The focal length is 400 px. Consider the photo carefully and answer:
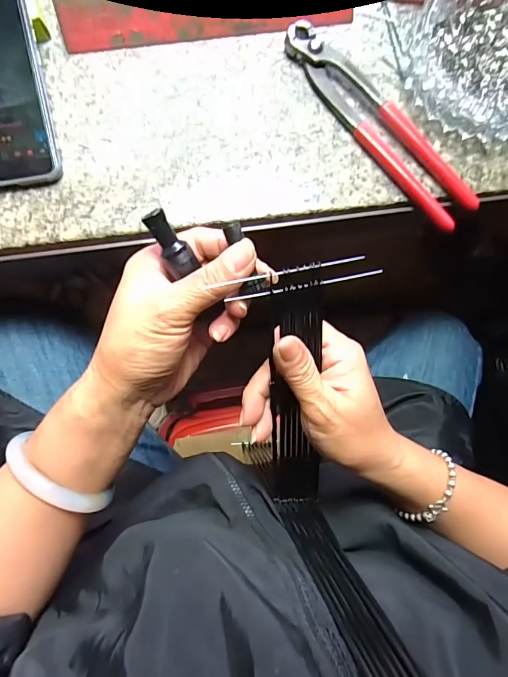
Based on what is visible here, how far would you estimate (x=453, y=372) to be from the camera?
19.58 inches

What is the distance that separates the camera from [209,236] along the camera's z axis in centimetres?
23.9

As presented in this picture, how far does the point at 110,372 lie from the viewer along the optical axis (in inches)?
8.49

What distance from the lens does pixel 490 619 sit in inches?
7.61

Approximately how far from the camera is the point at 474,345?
53.5cm

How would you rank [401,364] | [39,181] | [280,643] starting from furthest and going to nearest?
1. [401,364]
2. [39,181]
3. [280,643]

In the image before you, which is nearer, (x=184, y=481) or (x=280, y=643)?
(x=280, y=643)

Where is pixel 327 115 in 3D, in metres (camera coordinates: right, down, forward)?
(0.059, -0.180, 0.326)

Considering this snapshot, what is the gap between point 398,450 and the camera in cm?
26.3

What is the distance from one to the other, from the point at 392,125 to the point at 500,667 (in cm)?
34.7

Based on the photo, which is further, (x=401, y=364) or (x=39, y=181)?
(x=401, y=364)

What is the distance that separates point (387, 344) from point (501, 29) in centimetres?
33.7

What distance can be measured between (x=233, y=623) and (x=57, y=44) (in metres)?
0.417

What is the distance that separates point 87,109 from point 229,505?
33.7cm

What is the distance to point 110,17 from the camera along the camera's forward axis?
0.310 metres

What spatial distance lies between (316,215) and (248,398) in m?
0.156

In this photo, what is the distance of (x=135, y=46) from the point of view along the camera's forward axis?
32.4cm

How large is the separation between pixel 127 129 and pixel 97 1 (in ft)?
0.310

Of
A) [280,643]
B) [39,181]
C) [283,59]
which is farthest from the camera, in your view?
[283,59]

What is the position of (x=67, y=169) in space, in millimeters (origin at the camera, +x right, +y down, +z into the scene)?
(-141, -128, 307)

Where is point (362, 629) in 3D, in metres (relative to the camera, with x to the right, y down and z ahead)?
(0.053, 0.144, 0.199)

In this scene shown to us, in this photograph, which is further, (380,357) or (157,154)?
(380,357)

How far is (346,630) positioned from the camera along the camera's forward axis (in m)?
0.199
